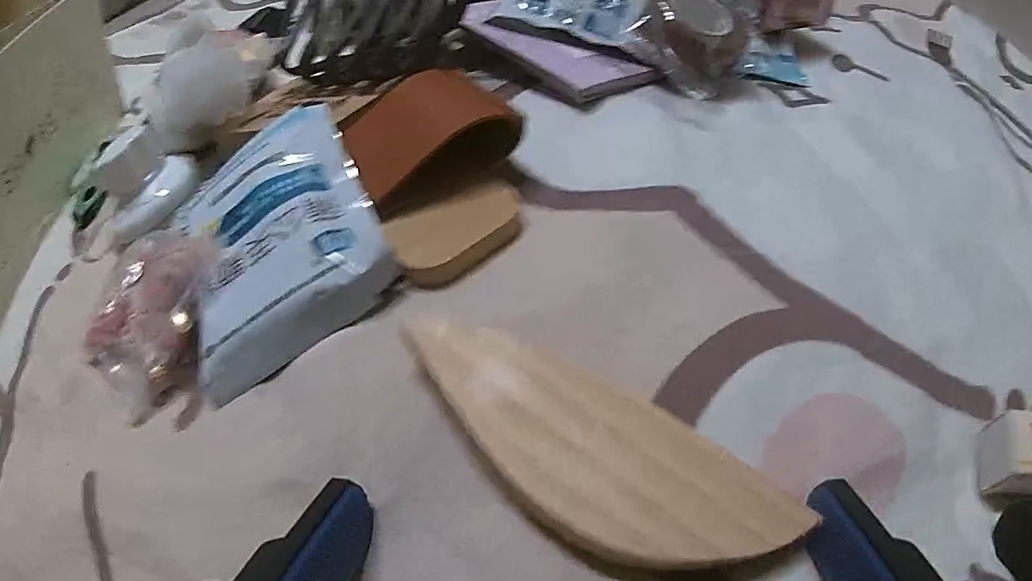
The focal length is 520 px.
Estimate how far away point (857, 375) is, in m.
0.12
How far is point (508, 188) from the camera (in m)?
0.15
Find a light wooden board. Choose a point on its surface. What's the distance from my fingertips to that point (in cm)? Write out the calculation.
Where the fingertips would meet: at (582, 474), depth ≈ 13.1 cm
Light wooden board: at (595, 462), depth ≈ 9.9 cm
Ahead = object depth - fingertip depth = 9.9 - 13.1 = -3.2 cm
Right of the fingertips ≈ 0.3 cm
Down from the fingertips ≈ -1.1 cm
Straight-line distance = √(ahead² + right² + down²) = √((-3.2)² + 0.3² + (-1.1)²) = 3.4 cm
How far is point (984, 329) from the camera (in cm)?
13.4
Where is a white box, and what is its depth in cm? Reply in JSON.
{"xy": [1019, 462], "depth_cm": 9.6}
